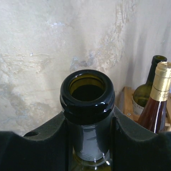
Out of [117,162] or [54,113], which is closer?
[117,162]

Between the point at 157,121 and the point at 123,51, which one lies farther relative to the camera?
the point at 123,51

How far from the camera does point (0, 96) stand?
0.24 metres

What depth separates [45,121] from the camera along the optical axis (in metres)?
0.32

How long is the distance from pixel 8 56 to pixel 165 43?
443 mm

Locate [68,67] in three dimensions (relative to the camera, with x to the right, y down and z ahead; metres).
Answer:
(-0.031, -0.033, 0.294)

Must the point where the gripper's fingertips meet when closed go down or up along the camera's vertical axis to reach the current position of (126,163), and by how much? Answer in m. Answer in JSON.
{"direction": "down", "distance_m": 0.017}

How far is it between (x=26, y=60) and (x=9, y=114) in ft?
0.33

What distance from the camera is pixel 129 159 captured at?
0.06m

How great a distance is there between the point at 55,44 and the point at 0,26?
0.266 feet

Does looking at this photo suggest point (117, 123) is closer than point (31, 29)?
Yes

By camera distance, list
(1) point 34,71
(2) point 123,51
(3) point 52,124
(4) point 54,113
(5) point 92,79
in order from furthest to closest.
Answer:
(2) point 123,51, (4) point 54,113, (1) point 34,71, (5) point 92,79, (3) point 52,124

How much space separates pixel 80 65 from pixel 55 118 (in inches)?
8.51

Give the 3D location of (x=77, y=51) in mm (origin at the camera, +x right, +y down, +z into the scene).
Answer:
(-14, -63, 288)

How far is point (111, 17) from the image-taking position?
297 millimetres

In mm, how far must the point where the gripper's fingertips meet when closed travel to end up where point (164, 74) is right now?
152

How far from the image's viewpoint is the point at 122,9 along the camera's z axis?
303 mm

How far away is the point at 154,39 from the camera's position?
1.386 feet

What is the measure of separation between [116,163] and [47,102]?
0.750 ft

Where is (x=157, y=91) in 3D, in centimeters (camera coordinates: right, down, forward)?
(12.1, 1.0, 25.4)

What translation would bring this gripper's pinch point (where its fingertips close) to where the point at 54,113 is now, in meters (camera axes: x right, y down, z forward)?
(-0.070, 0.041, 0.179)

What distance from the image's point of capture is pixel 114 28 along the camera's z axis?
314mm

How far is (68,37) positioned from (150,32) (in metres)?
0.24

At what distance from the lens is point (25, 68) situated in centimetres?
24.6

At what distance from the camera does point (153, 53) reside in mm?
457

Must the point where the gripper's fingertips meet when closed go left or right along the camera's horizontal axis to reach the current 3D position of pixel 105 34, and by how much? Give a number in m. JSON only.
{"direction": "right", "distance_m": 0.034}

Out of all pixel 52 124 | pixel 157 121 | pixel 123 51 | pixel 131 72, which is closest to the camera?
pixel 52 124
